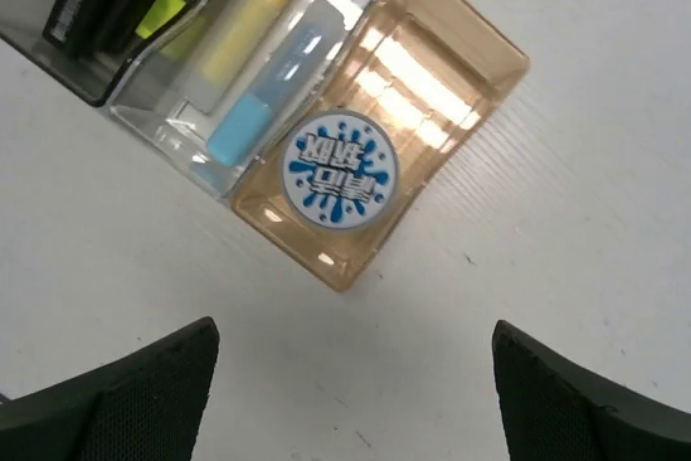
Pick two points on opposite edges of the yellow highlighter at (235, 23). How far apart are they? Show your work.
Real size ~ 2.8 cm
Edges: (222, 14), (259, 40)
Apparent size = sqrt((259 - 222)**2 + (40 - 14)**2) = 45 px
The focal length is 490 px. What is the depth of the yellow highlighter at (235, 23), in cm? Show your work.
Depth = focal length * real size / apparent size = 490 * 2.8 / 45 = 30.5 cm
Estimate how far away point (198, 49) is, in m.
0.308
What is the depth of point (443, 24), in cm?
29.4
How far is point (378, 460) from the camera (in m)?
0.372
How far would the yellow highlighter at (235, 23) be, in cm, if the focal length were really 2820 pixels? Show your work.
Depth = focal length * real size / apparent size = 2820 * 2.8 / 45 = 175.5 cm
